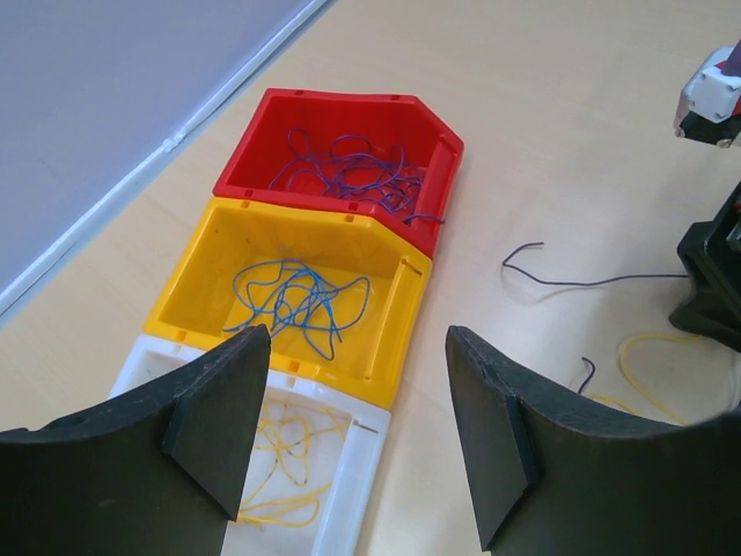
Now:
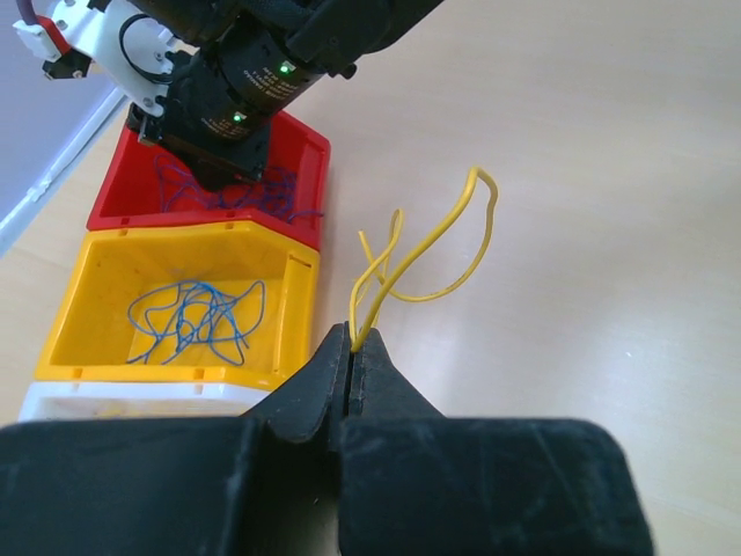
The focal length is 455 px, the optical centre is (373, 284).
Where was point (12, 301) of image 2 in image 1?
[133, 244]
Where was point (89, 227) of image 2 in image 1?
[215, 192]
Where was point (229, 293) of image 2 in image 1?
[331, 282]
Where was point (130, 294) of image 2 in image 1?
[238, 263]
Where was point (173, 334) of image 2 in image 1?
[270, 312]
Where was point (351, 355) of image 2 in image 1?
on the gripper
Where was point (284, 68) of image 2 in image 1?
moved
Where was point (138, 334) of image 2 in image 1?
[237, 303]
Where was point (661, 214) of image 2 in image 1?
out of view
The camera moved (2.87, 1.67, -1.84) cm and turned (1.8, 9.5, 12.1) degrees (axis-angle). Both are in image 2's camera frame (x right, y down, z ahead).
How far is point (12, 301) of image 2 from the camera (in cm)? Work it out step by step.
In image 1: (133, 244)
Lens distortion: small
Without the rotation = (133, 244) rotated by (-1.8, -9.5, -12.1) degrees = (25, 320)
Shift in y = 320 - 301 = 19 px
Pixels from centre = 320 - 284 = 36 px
Depth = (focal length * move down - pixels from centre * move ahead) / shift = (455 * 1.67 - 36 * (-1.84)) / 19 = (759.85 - (-66.24)) / 19 = 826.09 / 19 = 43.5 cm
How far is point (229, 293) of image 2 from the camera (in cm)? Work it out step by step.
In image 1: (331, 282)
Lens distortion: small
Without the rotation = (331, 282) rotated by (-1.8, -9.5, -12.1) degrees = (256, 314)
Shift in x = 256 - 229 = 27 px
Pixels from centre = 256 - 373 = -117 px
Depth = (focal length * move right - pixels from centre * move ahead) / shift = (455 * 2.87 - (-117) * (-1.84)) / 27 = (1305.85 - 215.28) / 27 = 1090.57 / 27 = 40.4 cm
